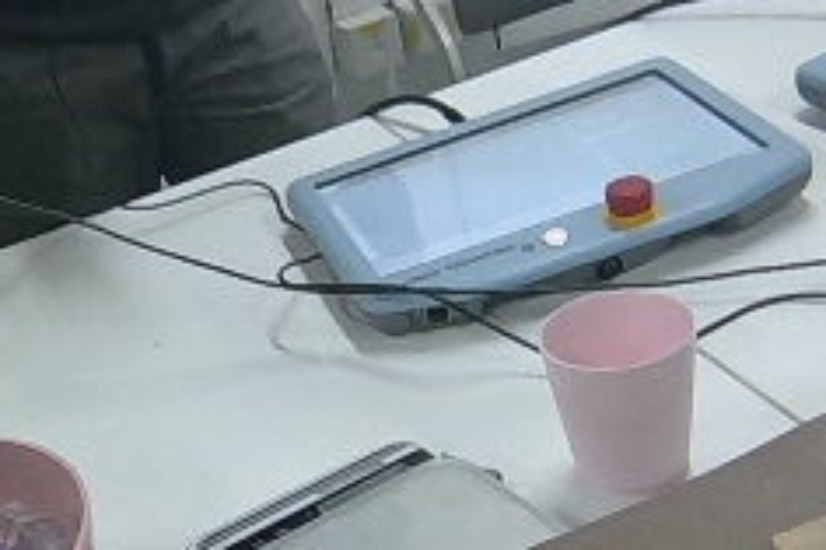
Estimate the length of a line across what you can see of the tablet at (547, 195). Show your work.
Real size: about 29.6 cm
Opposite edges: (332, 270), (765, 121)
Size in the image = sqrt((765 - 332)^2 + (270 - 121)^2) = 458 px
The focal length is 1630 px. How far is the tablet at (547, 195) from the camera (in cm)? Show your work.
Depth = focal length * real size / size in the image = 1630 * 29.6 / 458 = 105.3 cm
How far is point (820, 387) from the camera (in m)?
0.854
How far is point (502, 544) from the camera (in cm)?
74.5
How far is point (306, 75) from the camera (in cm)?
155.3
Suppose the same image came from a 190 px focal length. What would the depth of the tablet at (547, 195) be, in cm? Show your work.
Depth = focal length * real size / size in the image = 190 * 29.6 / 458 = 12.3 cm
